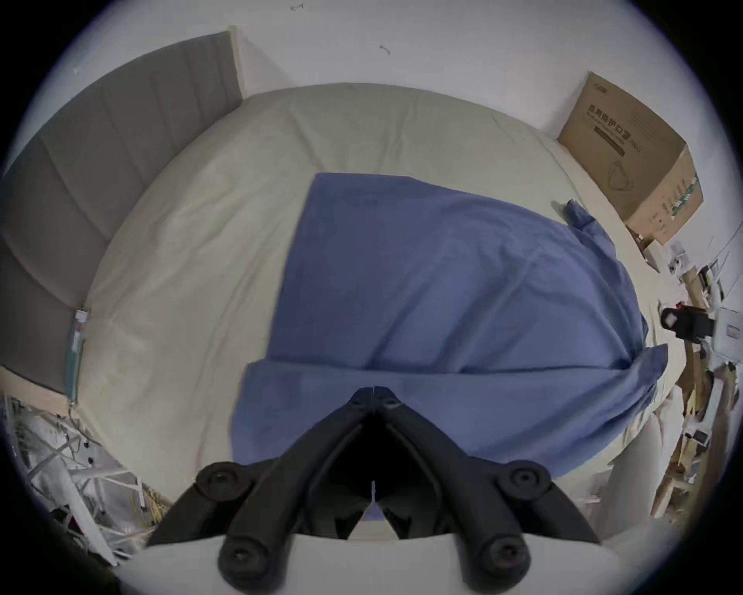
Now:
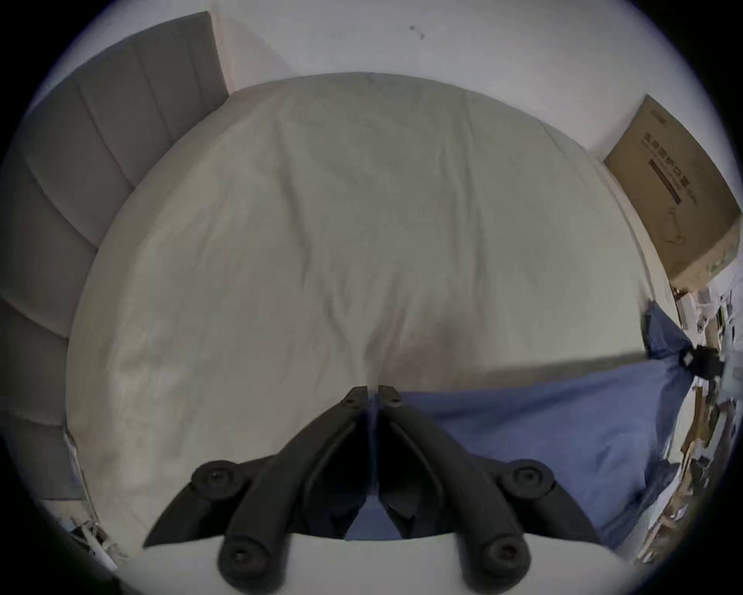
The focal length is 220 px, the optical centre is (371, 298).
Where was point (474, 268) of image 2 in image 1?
[397, 159]
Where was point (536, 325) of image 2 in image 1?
[437, 180]
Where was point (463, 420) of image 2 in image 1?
[391, 207]
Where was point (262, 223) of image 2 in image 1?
[288, 149]
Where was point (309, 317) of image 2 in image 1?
[312, 172]
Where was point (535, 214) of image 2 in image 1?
[447, 145]
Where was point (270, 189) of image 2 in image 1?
[291, 138]
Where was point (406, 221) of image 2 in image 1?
[362, 145]
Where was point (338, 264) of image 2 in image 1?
[327, 157]
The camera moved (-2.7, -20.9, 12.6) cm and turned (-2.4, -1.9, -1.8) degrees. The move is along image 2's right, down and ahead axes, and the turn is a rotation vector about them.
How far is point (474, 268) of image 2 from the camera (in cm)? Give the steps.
In image 1: (397, 159)
Lens distortion: too large to triangulate
Estimated depth ~ 16.9 cm
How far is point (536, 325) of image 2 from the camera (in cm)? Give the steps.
In image 1: (437, 180)
Lens distortion: too large to triangulate
Estimated depth ~ 15.4 cm
